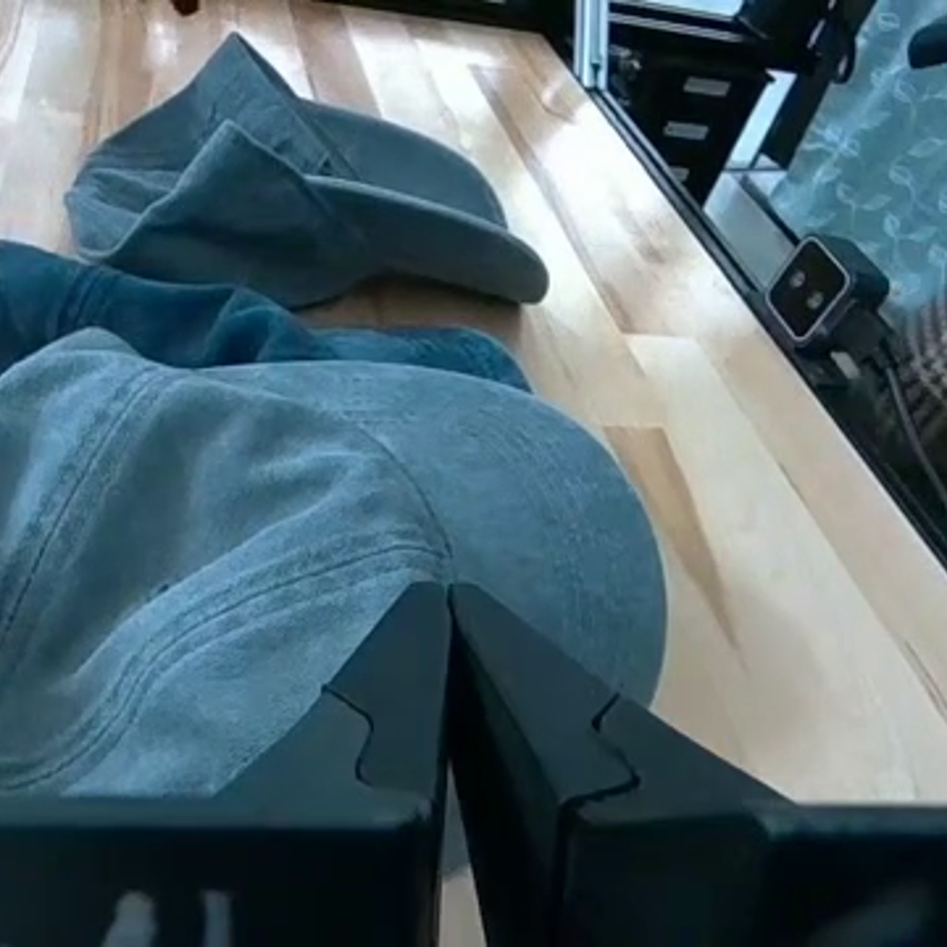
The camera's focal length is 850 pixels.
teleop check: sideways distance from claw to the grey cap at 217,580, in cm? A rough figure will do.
Something like 5cm left.
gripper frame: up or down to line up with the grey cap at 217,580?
Go down.
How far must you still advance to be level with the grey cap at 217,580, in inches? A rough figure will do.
3in along the approach axis.
